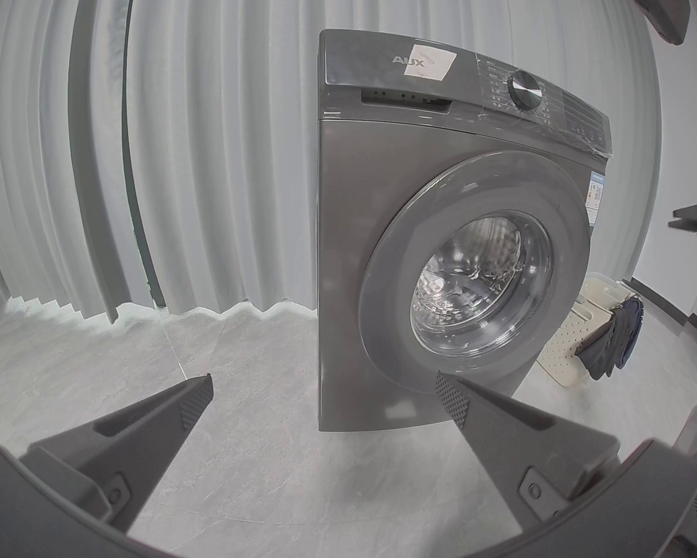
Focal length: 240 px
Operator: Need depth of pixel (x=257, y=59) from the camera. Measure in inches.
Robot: About 22.4 in
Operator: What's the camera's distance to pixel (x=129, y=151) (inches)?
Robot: About 22.4 in
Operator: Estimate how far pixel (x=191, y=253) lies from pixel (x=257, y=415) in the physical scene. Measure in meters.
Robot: About 0.674 m
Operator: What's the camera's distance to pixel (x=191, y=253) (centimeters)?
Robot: About 85.2 cm
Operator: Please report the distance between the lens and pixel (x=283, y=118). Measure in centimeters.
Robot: About 68.1 cm
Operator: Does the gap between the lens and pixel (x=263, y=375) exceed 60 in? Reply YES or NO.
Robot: NO
